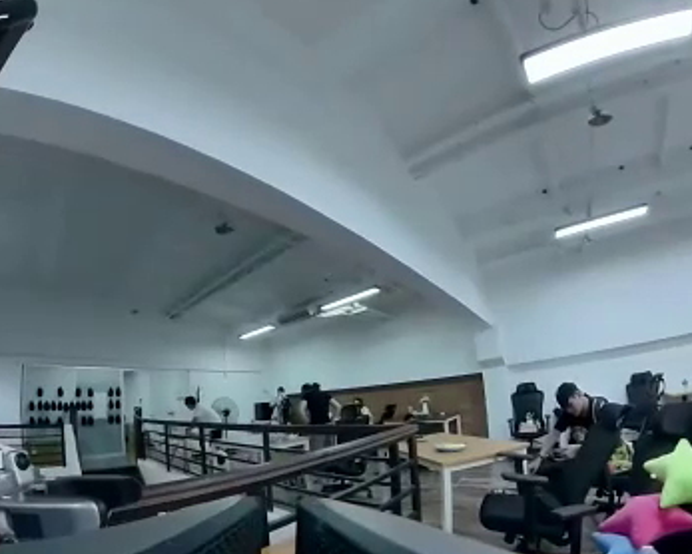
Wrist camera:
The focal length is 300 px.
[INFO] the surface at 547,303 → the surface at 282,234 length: 454 centimeters
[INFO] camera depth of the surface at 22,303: 404 centimeters
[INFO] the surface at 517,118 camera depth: 289 centimeters
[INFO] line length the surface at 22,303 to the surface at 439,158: 757 centimeters
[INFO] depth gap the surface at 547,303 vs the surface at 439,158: 166 centimeters
